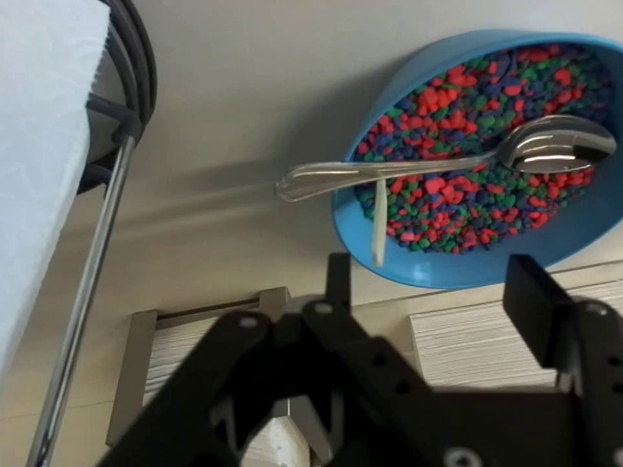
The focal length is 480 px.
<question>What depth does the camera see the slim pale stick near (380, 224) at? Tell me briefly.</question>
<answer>260 mm.</answer>
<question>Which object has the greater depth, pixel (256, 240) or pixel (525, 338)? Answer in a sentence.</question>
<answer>Pixel (256, 240) lies farther out.</answer>
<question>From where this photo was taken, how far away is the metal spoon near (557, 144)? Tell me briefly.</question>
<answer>Around 248 mm.</answer>
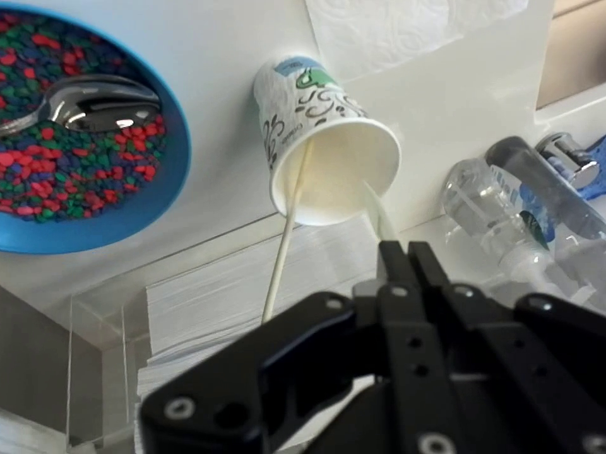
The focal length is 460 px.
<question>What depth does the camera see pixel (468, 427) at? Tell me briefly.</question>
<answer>80 mm.</answer>
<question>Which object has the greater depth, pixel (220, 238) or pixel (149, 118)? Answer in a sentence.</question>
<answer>Pixel (220, 238) lies farther out.</answer>
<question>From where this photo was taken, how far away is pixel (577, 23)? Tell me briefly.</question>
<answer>Around 430 mm.</answer>
